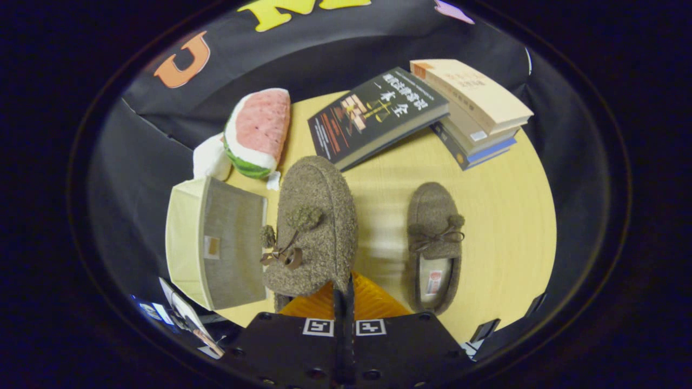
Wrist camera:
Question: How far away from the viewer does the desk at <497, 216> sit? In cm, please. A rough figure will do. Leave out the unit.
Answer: 24

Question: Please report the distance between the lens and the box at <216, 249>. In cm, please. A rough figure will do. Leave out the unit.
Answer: 21

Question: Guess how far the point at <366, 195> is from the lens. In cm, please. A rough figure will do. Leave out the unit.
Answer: 32

